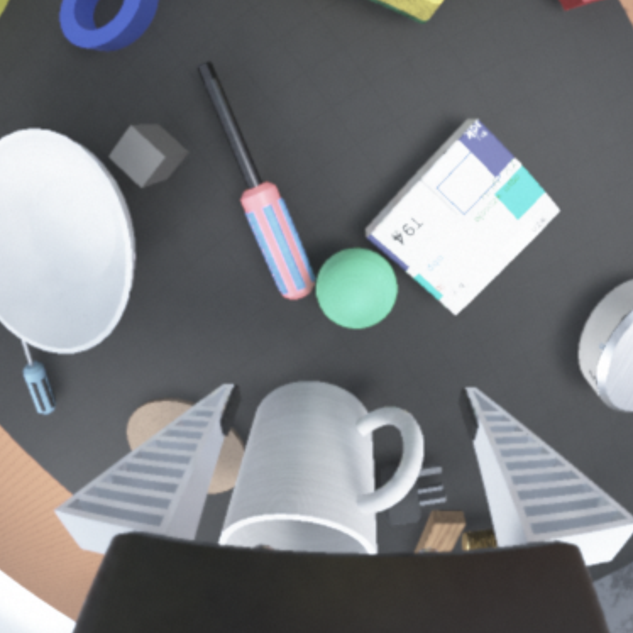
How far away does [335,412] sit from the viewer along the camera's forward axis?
23.1cm

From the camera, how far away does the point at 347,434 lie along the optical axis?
220mm

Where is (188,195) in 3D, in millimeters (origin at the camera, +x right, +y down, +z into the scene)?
(-69, -66, 208)

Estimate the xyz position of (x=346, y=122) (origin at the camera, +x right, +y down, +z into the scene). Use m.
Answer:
(0.014, -0.096, 0.187)

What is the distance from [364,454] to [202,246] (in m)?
0.15

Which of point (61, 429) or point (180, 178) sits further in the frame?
point (61, 429)

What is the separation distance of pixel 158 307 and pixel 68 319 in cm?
6.0

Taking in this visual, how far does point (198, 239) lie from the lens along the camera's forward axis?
0.718 ft

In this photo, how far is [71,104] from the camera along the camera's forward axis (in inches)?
7.33

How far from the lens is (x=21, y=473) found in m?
1.71

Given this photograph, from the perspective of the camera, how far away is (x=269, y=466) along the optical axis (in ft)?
0.63

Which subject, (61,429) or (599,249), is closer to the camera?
(599,249)

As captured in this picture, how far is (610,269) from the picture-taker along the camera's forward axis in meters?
0.20

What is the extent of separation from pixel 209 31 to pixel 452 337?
0.711 ft

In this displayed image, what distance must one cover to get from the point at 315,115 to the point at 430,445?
22.3 centimetres

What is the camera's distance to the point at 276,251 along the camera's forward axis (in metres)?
0.20

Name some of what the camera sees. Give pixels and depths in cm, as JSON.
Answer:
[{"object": "block", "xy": [148, 154], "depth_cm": 17.0}, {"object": "mug", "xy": [317, 473], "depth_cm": 18.5}, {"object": "box", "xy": [462, 215], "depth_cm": 18.2}, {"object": "bowl", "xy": [49, 241], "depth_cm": 22.0}, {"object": "ball", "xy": [356, 288], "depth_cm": 18.4}, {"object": "screwdriver", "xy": [263, 202], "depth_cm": 18.9}]
